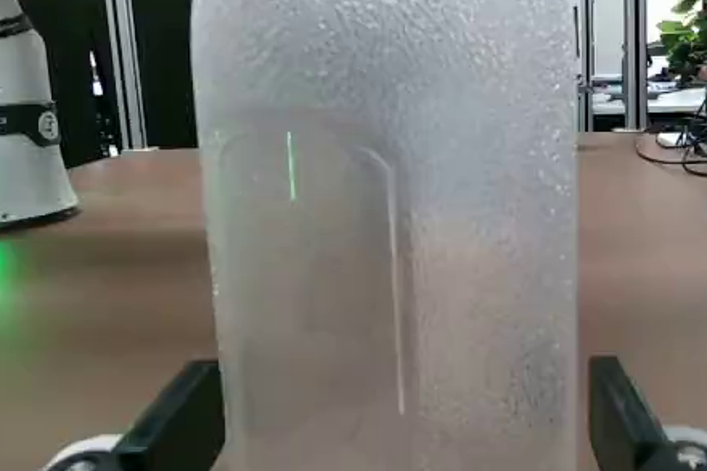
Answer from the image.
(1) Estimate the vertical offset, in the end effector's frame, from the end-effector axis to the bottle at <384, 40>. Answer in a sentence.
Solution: In the gripper frame, the vertical correction needed to align with the bottle at <384, 40> is 7.8 centimetres up.
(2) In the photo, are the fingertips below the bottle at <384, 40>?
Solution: Yes.
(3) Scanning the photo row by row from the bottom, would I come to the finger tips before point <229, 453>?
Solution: No.
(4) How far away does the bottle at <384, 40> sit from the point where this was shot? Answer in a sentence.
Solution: Along the camera's viewing axis, the bottle at <384, 40> is 11.4 centimetres out.
